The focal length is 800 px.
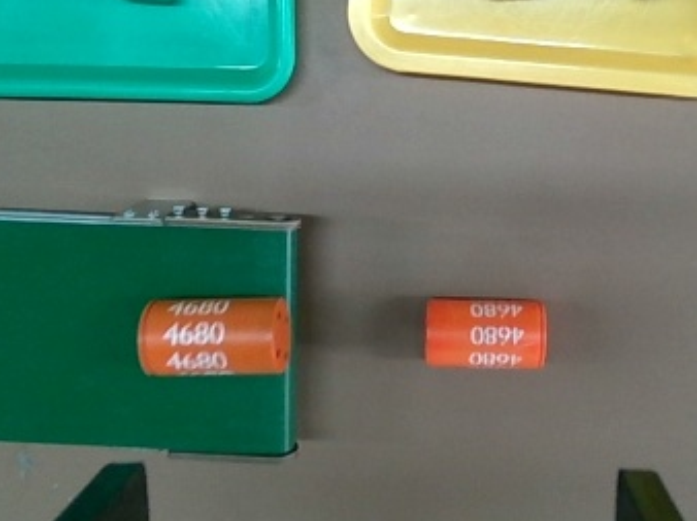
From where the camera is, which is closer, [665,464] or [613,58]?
[613,58]

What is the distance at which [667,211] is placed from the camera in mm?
530

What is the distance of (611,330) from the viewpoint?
556 millimetres

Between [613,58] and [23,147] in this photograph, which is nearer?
[613,58]

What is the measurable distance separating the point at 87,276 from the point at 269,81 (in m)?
0.168

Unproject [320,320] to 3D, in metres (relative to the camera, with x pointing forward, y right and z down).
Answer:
(0.581, -0.018, 0.042)

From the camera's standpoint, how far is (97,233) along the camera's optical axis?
51.2cm

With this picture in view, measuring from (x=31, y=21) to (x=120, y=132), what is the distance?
0.309 feet

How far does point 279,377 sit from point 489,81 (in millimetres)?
239

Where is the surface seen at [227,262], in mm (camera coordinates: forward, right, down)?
(510, -73, 0)

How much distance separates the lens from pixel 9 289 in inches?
20.76

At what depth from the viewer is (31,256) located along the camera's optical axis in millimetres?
520

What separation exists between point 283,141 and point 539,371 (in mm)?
244

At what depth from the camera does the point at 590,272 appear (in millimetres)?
547

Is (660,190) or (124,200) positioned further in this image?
(124,200)

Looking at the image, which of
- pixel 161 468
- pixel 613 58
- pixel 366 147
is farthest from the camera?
pixel 161 468

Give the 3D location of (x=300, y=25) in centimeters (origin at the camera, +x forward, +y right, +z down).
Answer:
(53.2, -3.2, -15.8)

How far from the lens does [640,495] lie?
133 millimetres

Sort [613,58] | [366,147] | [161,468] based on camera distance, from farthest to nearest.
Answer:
1. [161,468]
2. [366,147]
3. [613,58]

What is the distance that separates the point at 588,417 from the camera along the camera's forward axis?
0.574 metres

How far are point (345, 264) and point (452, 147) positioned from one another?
11.2 cm

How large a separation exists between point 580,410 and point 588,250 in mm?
120

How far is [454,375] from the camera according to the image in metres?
0.579
